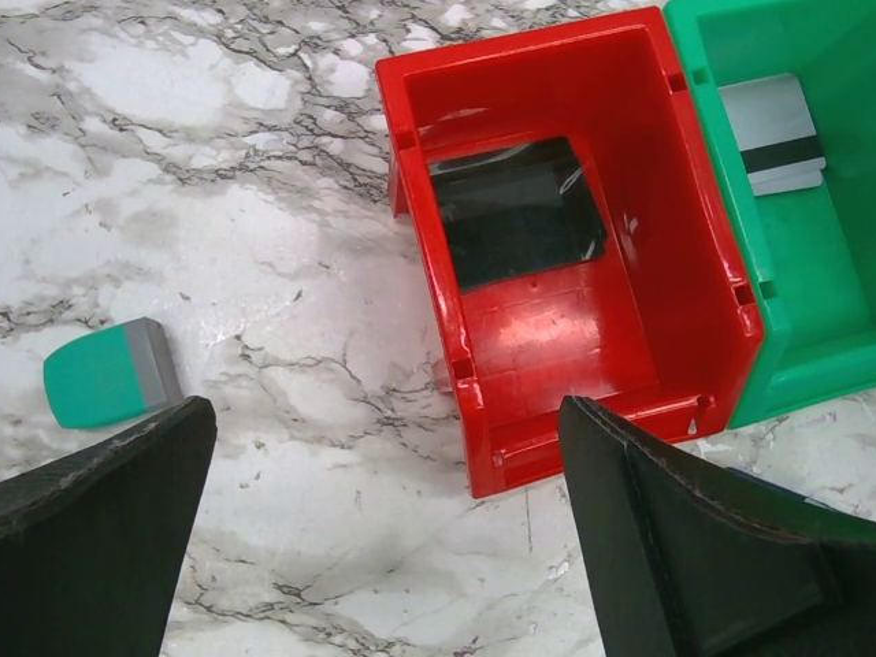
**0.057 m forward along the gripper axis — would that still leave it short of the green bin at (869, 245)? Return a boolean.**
true

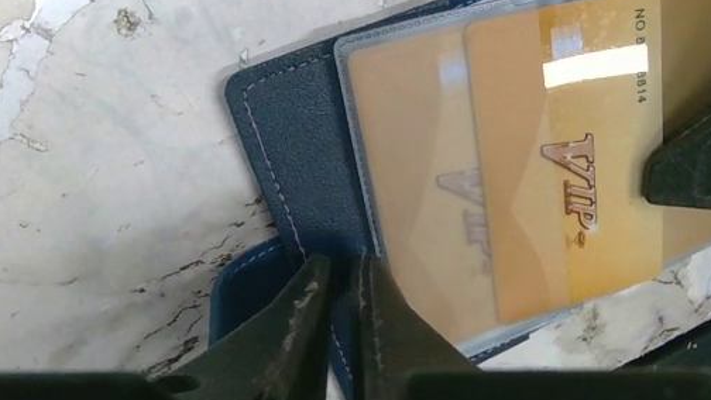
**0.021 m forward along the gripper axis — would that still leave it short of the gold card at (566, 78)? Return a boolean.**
true

